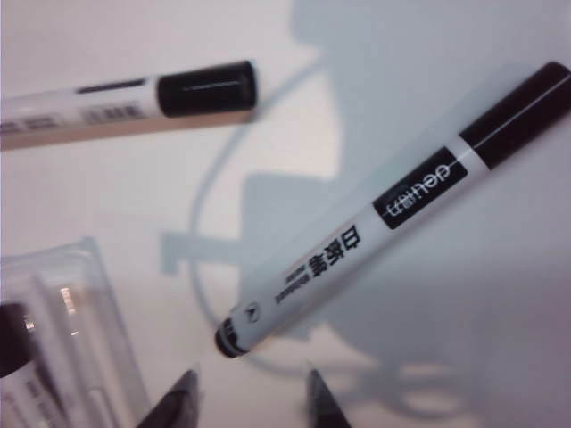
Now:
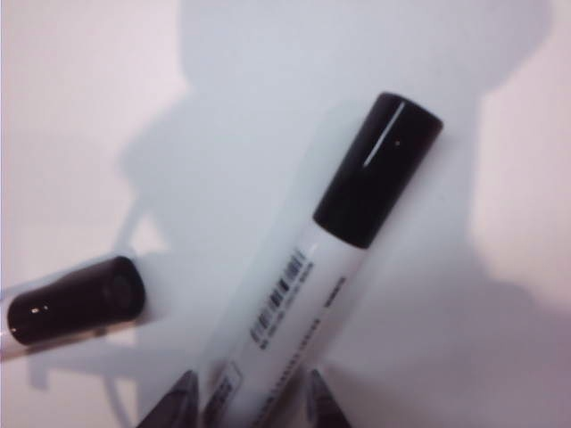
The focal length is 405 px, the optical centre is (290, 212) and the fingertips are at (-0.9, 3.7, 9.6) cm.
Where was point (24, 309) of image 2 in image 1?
[175, 86]
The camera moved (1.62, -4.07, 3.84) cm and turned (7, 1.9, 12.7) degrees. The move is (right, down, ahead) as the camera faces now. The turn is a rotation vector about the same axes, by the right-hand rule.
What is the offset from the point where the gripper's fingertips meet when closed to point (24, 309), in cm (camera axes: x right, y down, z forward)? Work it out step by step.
Match in image 1: (175, 86)
Lens distortion: small
Corrected for the turn = (175, 86) rotated by (-7, -1.9, -12.7) degrees = (144, 166)
Parallax in y = 166 − 309 = -143 px
Pixels from centre = 166 − 212 = -46 px
Depth = (focal length × move down − pixels from centre × move ahead) ÷ parallax = (405 × (-4.07) − (-46) × 3.84) ÷ (-143) = (-1648.35 − (-176.64)) ÷ (-143) = -1471.71 ÷ (-143) = 10.3 cm
Right of the camera = (x − centre x) × depth ÷ focal length = (24 − 290) × 10.3 ÷ 405 = -6.8 cm
Down from the camera = (y − centre y) × depth ÷ focal length = (309 − 212) × 10.3 ÷ 405 = 2.5 cm
From the fingertips = (right, down, depth) − fingertips = (-6.8, 2.5, 10.3) − (-0.9, 3.7, 9.6) = (-5.9, -1.2, 0.7) cm
Between the fingers? no
